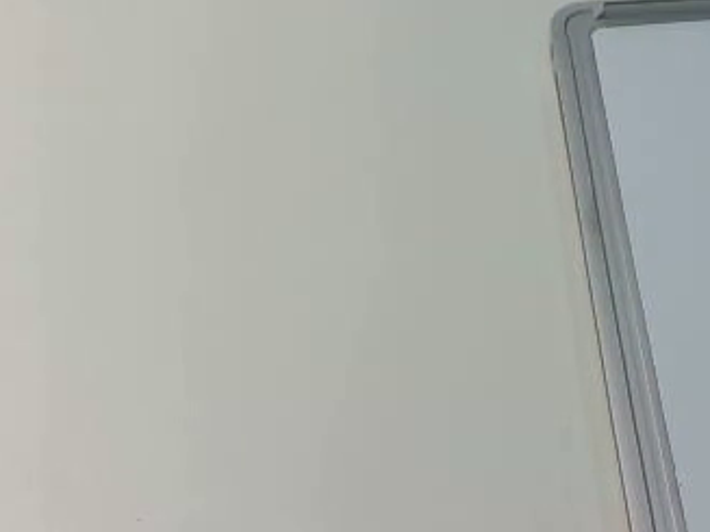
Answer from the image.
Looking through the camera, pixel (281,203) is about 0.548 m away.
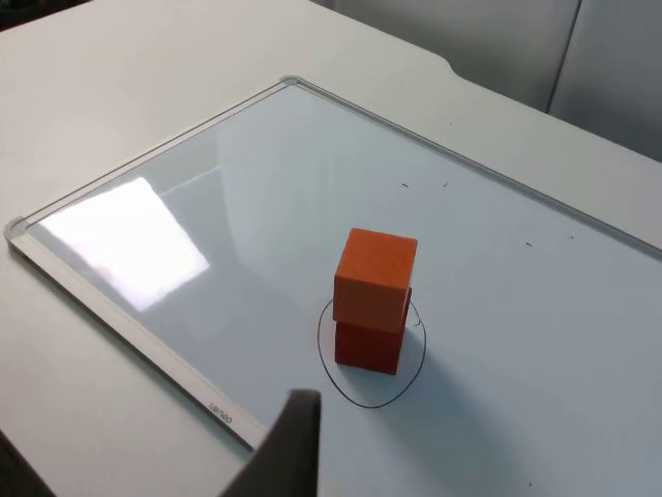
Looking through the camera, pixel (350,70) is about 0.830 m away.
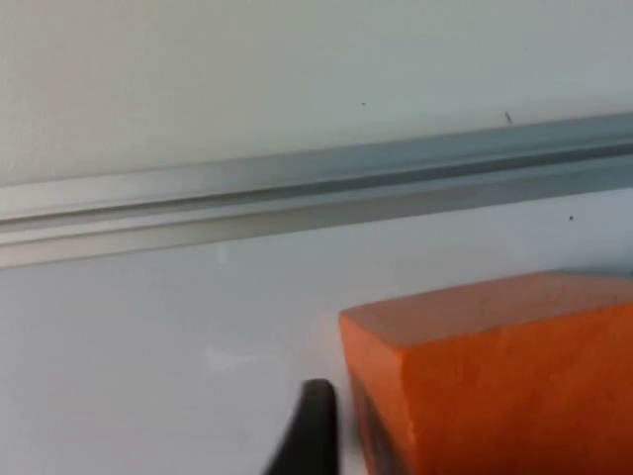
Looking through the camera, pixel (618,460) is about 0.093 m away.
